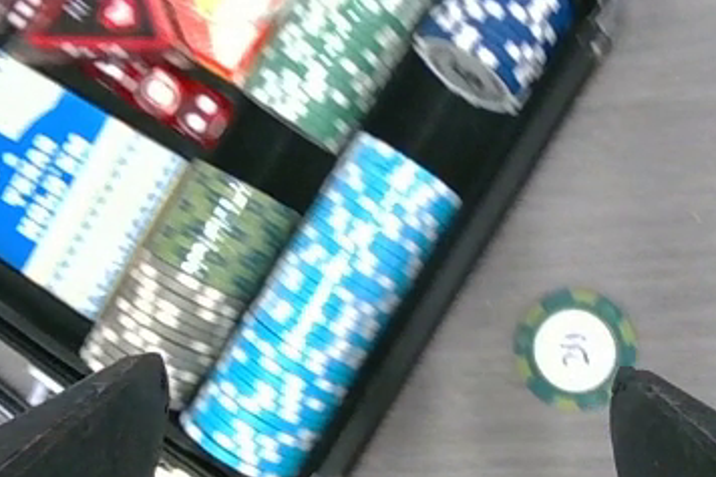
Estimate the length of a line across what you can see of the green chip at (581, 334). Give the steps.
Physical span ≈ 4.0 cm
Edge pixels: (539, 398), (607, 298)
Span in pixels = √((607 - 539)² + (398 - 298)²) = 121 px
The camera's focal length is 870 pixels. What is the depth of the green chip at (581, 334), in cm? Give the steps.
Depth = focal length · physical span / span in pixels = 870 · 4.0 / 121 = 28.8 cm
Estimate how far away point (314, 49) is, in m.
0.276
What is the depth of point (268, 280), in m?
0.278
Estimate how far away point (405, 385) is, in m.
0.289
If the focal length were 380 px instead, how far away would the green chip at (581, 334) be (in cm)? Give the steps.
Depth = focal length · physical span / span in pixels = 380 · 4.0 / 121 = 12.6 cm
